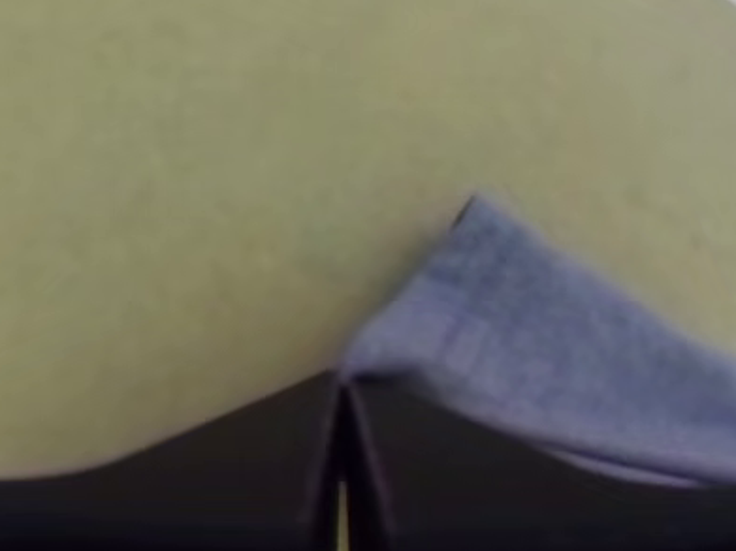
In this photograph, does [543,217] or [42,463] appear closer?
[42,463]

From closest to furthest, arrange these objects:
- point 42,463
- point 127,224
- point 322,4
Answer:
1. point 42,463
2. point 127,224
3. point 322,4

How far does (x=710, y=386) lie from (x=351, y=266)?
0.400 feet

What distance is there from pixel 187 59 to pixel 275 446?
0.131 m

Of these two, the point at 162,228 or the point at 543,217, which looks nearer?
the point at 162,228

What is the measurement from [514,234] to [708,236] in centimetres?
8.6

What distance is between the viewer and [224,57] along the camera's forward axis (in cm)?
17.0

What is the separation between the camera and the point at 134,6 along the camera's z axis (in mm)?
165

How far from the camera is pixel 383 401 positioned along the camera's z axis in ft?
0.280

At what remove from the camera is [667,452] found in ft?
0.573

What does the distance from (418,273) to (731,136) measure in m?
0.158

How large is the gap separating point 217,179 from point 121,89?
0.037 metres

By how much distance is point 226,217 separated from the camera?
0.158m

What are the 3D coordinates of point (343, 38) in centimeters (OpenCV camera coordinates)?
(-0.7, -7.0, 18.4)

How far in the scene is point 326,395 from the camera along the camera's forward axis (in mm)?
88

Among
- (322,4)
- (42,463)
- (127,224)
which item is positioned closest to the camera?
(42,463)

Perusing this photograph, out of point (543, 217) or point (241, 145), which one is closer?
point (241, 145)

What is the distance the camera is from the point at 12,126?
146 millimetres

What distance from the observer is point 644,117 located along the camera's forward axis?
0.216 m

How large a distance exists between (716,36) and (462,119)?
0.155 meters

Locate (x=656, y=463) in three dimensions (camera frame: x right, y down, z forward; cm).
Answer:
(8.4, 5.6, 17.2)

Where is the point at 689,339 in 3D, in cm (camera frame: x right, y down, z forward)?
(10.4, 2.2, 19.2)

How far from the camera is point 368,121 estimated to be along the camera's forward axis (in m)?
0.178
